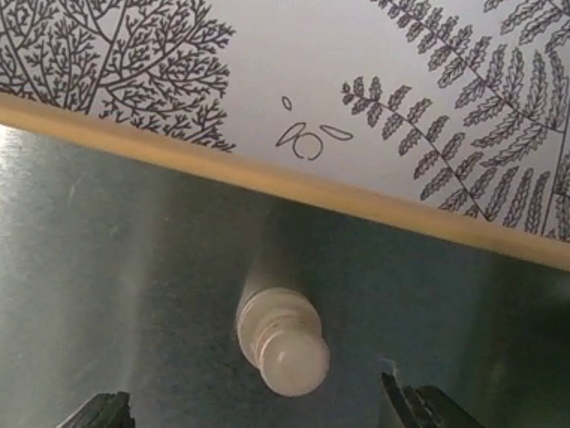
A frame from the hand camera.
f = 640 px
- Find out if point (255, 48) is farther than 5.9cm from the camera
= Yes.
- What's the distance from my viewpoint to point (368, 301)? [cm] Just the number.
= 13.2
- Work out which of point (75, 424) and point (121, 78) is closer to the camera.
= point (75, 424)
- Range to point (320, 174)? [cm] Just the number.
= 13.4
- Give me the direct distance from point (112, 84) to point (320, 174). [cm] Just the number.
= 4.6
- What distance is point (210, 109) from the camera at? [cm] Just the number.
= 13.0
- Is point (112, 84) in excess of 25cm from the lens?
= No.
